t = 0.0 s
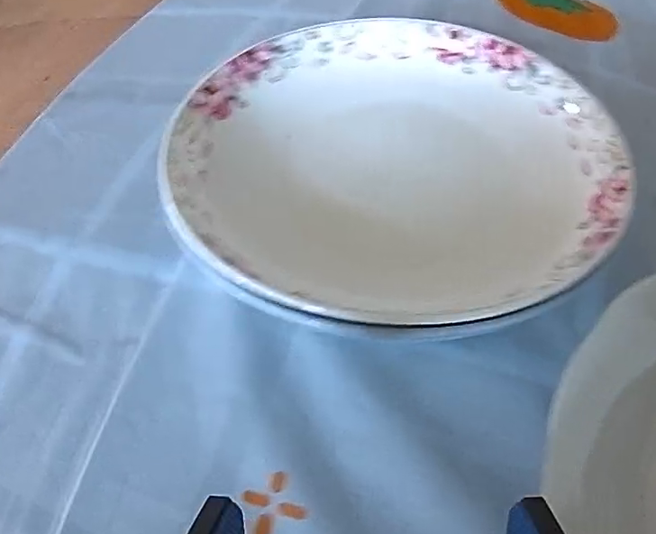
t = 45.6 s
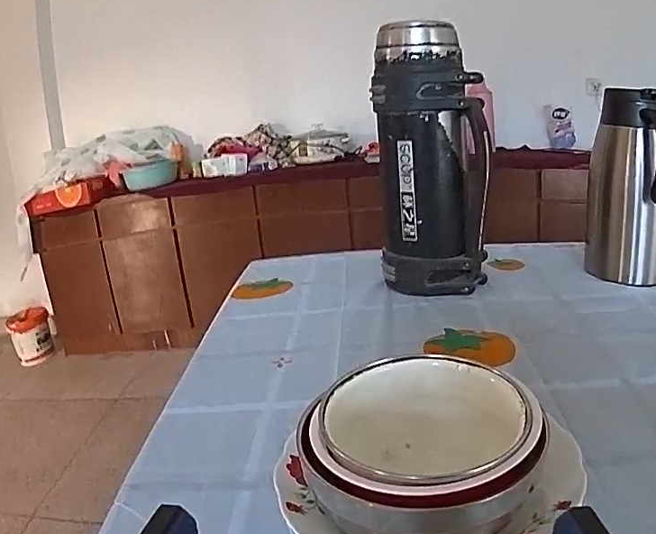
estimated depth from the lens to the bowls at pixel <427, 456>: 24 centimetres
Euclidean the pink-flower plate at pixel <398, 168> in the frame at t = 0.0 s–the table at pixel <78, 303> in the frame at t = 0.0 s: 14 centimetres
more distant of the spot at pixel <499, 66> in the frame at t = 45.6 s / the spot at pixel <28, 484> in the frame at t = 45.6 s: The spot at pixel <499, 66> in the frame at t = 45.6 s
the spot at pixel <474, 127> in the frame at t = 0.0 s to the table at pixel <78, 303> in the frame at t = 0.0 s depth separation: 3 centimetres
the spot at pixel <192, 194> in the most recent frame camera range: 245 centimetres
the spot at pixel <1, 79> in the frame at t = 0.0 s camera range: 206 centimetres
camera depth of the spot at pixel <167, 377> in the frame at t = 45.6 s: 239 centimetres
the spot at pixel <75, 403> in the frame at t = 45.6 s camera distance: 223 centimetres
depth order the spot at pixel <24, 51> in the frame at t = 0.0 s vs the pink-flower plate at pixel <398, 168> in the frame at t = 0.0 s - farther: The spot at pixel <24, 51> in the frame at t = 0.0 s
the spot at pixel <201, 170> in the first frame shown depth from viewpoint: 21 centimetres
